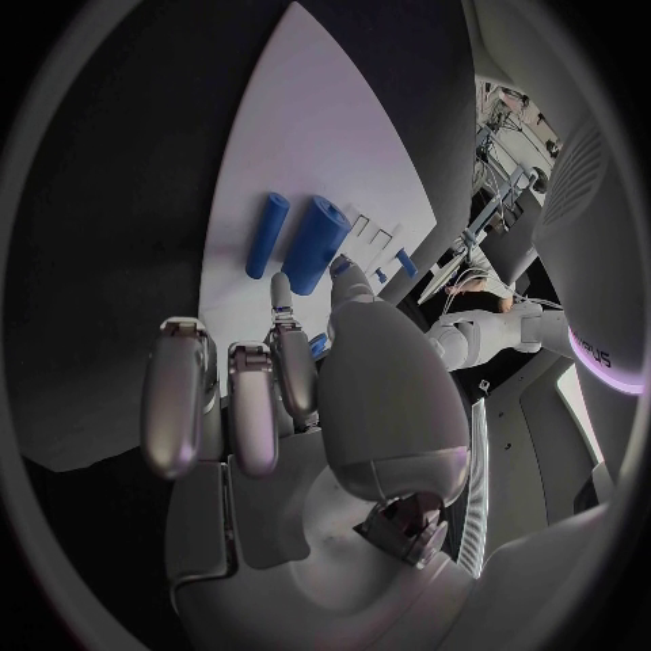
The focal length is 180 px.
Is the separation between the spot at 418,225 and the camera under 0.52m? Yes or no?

Yes.

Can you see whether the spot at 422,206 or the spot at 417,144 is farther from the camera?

spot at 422,206

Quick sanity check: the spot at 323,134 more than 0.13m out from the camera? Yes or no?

No.

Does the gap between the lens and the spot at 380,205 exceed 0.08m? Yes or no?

Yes.

